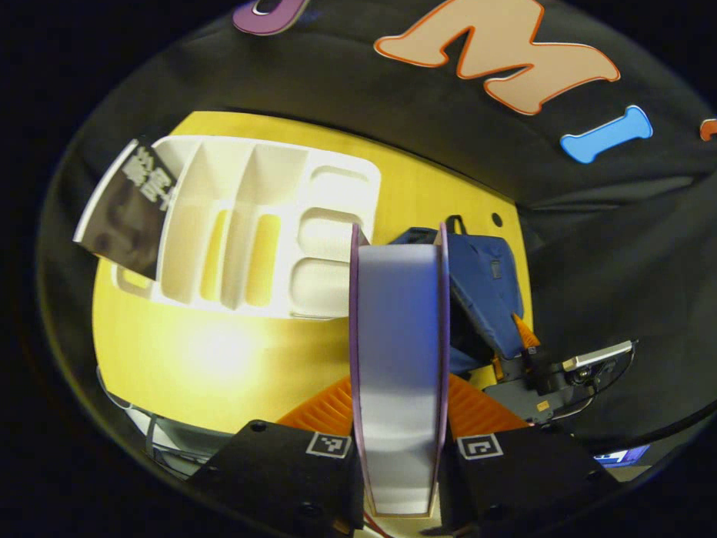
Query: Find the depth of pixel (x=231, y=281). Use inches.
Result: Roughly 12.7 inches.
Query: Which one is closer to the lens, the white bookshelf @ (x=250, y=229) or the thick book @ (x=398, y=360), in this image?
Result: That's the thick book.
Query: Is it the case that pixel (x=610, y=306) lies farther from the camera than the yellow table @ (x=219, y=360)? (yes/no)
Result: yes
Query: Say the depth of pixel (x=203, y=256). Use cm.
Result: Somewhere near 37.7 centimeters.
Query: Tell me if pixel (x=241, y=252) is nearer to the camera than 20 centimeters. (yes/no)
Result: no
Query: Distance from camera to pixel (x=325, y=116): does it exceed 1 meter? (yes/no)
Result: no
